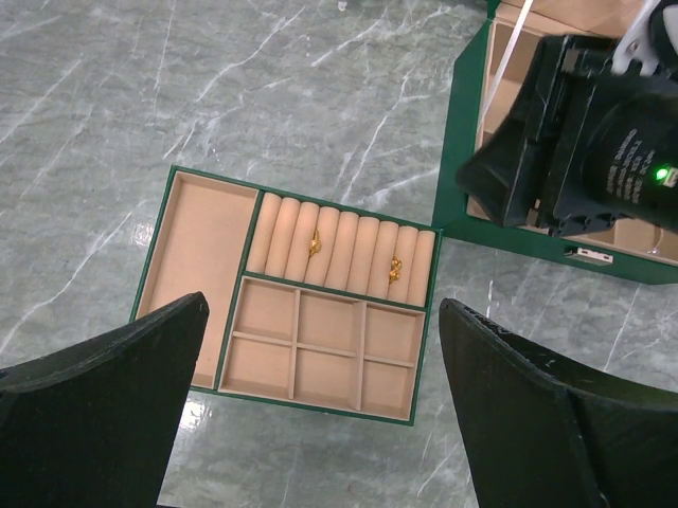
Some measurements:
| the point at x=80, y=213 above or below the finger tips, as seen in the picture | above |
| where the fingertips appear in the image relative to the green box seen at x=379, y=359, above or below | above |
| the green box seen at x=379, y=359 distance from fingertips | 18 centimeters |
